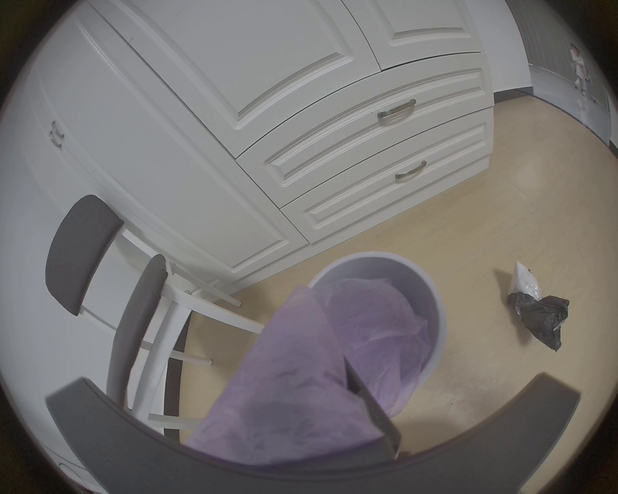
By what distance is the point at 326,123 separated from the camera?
324 mm

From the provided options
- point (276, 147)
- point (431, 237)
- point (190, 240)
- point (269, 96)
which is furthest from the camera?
point (190, 240)

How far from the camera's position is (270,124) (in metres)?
0.31

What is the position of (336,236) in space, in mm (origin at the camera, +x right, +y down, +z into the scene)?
(100, -40, 603)

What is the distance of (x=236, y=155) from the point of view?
350 millimetres

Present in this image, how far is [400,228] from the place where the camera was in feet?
1.74

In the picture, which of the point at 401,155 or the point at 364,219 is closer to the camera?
the point at 401,155

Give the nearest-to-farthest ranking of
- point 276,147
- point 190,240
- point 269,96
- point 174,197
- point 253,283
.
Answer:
point 269,96 < point 276,147 < point 174,197 < point 190,240 < point 253,283

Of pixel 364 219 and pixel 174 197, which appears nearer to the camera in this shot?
pixel 174 197

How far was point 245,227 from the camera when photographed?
0.51 metres

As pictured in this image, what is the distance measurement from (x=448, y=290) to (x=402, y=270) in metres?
0.25

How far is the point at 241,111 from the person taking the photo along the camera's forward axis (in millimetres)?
281

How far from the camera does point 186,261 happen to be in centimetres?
58.8

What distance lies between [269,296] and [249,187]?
0.45 meters

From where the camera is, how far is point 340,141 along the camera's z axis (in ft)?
1.18

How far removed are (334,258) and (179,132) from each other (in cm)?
60.7

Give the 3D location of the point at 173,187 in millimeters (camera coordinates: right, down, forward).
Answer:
(-378, -168, 368)

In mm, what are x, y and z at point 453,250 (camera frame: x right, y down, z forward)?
(417, 7, 391)

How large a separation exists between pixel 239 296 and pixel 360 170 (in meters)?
0.76

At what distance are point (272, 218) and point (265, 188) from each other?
10.5cm

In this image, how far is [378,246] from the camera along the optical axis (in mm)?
541

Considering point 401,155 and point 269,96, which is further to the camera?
point 401,155

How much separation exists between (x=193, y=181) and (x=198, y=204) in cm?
7.3
